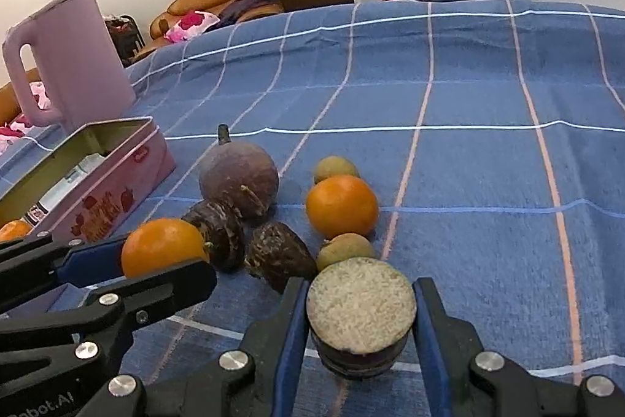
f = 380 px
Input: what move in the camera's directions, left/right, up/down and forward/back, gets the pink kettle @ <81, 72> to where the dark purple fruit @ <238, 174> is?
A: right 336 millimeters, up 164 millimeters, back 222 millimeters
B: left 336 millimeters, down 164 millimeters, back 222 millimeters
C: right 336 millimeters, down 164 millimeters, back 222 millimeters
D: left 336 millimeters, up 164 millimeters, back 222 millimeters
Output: C: right 336 millimeters, down 164 millimeters, back 222 millimeters
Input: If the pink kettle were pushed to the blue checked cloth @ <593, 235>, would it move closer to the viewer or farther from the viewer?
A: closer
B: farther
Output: A: closer
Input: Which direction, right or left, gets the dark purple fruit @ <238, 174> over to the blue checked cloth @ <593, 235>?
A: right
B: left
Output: A: right
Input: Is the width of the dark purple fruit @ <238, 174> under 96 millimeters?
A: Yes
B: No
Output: A: Yes
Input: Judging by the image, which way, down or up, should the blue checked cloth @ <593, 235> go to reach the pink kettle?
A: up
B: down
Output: A: up
